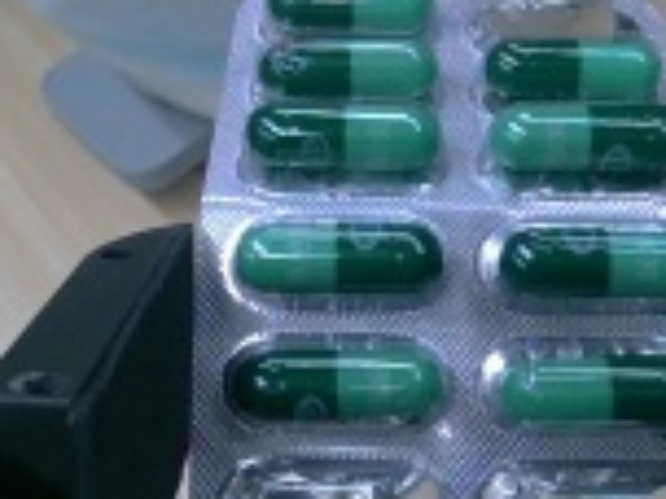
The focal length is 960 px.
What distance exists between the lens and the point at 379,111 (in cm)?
9.0

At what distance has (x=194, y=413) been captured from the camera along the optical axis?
8.8 cm

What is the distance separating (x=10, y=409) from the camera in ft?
0.21

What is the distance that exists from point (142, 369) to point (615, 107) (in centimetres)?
4.9

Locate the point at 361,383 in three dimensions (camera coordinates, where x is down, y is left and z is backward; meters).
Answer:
(0.011, -0.003, -0.082)

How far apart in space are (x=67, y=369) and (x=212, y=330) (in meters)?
0.02

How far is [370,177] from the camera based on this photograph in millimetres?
90

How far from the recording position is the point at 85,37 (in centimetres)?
26.2

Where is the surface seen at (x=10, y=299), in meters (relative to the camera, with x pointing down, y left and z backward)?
(0.017, 0.110, -0.330)

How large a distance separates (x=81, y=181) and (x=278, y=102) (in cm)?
27.4

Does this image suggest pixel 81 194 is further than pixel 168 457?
Yes

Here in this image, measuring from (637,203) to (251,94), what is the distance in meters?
0.04

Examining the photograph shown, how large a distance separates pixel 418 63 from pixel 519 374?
0.03m

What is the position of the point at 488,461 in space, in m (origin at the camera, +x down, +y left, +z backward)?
(0.018, -0.014, -0.083)

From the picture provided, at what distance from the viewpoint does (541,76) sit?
0.09 metres

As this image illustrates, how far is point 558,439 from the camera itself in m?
0.08

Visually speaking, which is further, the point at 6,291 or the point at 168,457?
the point at 6,291

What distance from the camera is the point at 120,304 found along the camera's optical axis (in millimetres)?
79

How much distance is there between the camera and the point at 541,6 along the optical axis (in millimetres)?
103

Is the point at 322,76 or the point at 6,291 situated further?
the point at 6,291

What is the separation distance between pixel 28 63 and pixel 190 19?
0.17 meters
